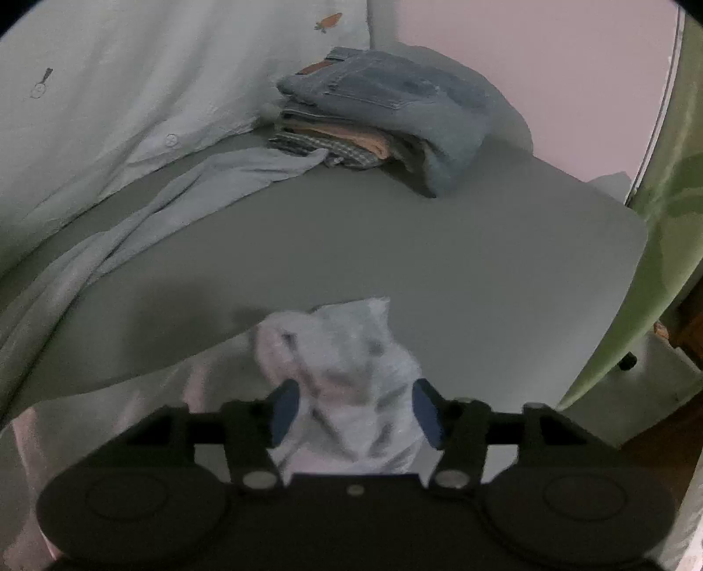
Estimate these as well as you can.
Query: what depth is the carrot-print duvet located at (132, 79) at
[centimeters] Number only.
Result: 34.1
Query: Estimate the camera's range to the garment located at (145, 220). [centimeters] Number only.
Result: 38.2
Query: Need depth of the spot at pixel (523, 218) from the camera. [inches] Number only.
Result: 15.0
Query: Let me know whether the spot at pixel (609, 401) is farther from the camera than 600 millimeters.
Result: yes
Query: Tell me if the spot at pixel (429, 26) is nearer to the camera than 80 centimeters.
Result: yes
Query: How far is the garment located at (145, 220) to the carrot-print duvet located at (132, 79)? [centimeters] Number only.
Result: 25.9
